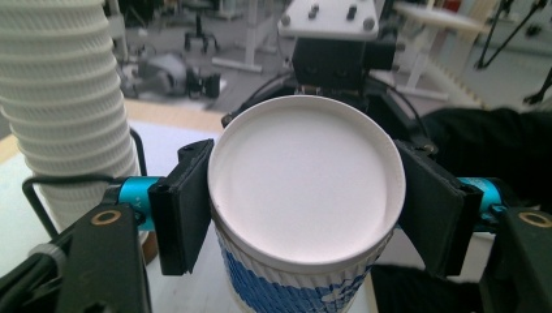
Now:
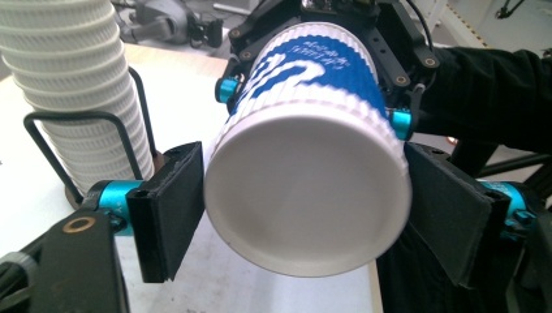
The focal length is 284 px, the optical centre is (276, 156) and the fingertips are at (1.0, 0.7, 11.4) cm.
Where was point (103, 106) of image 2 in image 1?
[103, 168]
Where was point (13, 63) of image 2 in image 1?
[20, 132]
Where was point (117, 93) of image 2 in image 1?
[117, 155]
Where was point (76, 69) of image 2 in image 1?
[79, 136]
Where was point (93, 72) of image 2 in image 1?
[95, 137]
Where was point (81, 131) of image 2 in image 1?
[79, 193]
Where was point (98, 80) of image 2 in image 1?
[99, 144]
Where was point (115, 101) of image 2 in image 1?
[114, 163]
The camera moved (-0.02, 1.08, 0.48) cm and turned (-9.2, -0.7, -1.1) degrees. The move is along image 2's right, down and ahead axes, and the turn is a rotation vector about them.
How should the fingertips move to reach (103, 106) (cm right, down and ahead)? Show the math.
Same point in image 1: (103, 168)
Lens distortion: small, but there's too little parallax to triangulate reliably
Estimated depth ≈ 22.4 cm
Right of the camera ≈ -13.8 cm
Down from the camera ≈ -4.0 cm
Offset = (right, down, depth) − fingertips = (-13.8, -4.0, 22.4) − (1.0, 0.7, 11.4) = (-14.8, -4.7, 11.0) cm
Would closing now pinch that exact spot? no
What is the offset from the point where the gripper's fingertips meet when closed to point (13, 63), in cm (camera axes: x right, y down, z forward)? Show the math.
Same point in image 1: (20, 132)
Lens distortion: small, but there's too little parallax to triangulate reliably
Estimated depth ≈ 19.0 cm
Right of the camera ≈ -17.8 cm
Down from the camera ≈ -6.3 cm
Offset = (right, down, depth) − fingertips = (-17.8, -6.3, 19.0) − (1.0, 0.7, 11.4) = (-18.8, -7.0, 7.6) cm
Would closing now pinch that exact spot? no
